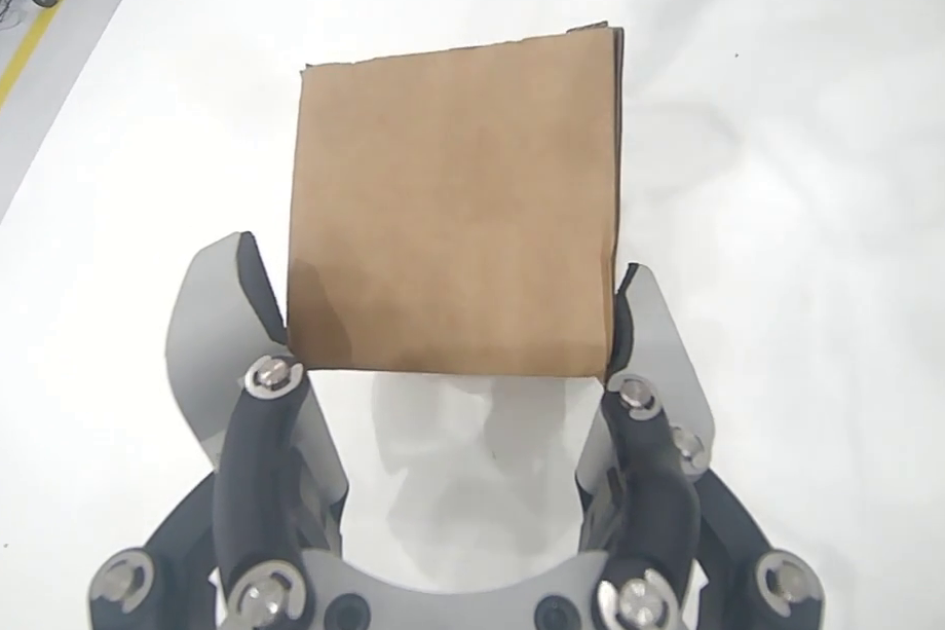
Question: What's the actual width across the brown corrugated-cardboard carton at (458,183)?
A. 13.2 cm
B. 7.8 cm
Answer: B

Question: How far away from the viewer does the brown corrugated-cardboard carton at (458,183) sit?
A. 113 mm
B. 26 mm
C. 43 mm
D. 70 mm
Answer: A

